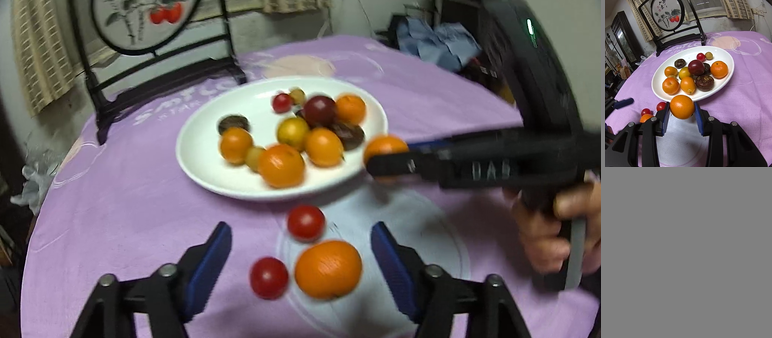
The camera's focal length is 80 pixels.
Tell me if the spot at pixel x=712, y=84 is farther away than the white oval plate near x=725, y=54. Answer: nope
Who is nearer to the camera, the spot at pixel x=736, y=35 or the spot at pixel x=625, y=100? Answer: The spot at pixel x=625, y=100 sits closer.
In terms of distance from the camera, does the spot at pixel x=726, y=49 exceed the spot at pixel x=639, y=112? Answer: yep
